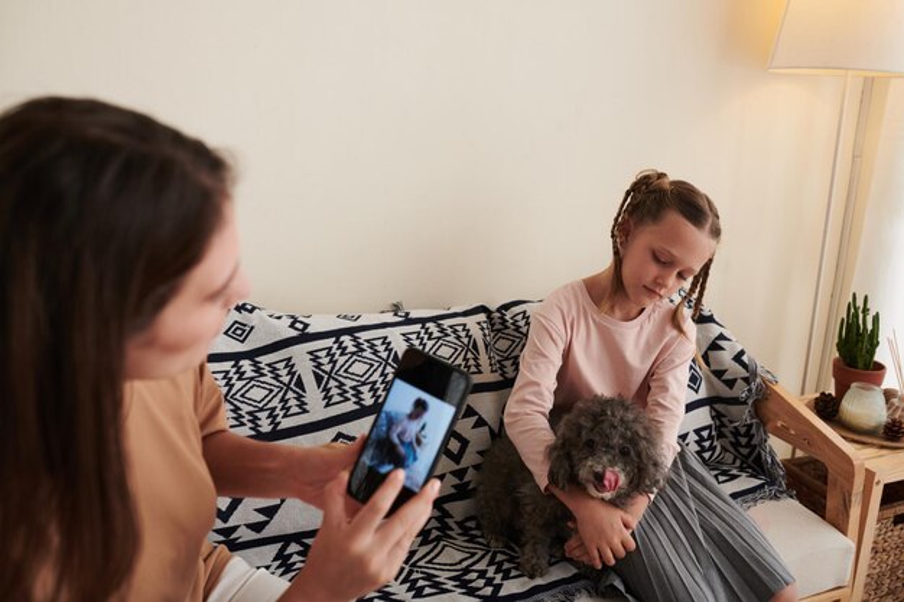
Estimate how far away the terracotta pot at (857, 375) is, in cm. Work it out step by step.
Opposite edges: (831, 374), (885, 374)
Physical size ≈ 14.4 cm
Size in the image = 885 - 831 = 54 px
Focal length ≈ 780 px
Distance from the camera = focal length * physical size / size in the image = 780 * 14.4 / 54 = 208.0 cm
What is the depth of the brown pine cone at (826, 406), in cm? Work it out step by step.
Opposite edges: (827, 392), (827, 421)
Physical size ≈ 7.6 cm
Size in the image = 421 - 392 = 29 px
Distance from the camera = focal length * physical size / size in the image = 780 * 7.6 / 29 = 204.4 cm
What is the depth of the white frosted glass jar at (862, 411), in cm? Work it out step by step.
Opposite edges: (862, 382), (862, 433)
Physical size ≈ 12.7 cm
Size in the image = 433 - 382 = 51 px
Distance from the camera = focal length * physical size / size in the image = 780 * 12.7 / 51 = 194.2 cm
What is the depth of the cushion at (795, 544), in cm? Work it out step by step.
Opposite edges: (782, 498), (837, 588)
Physical size ≈ 22.3 cm
Size in the image = sqrt((837 - 782)^2 + (588 - 498)^2) = 105 px
Distance from the camera = focal length * physical size / size in the image = 780 * 22.3 / 105 = 165.7 cm
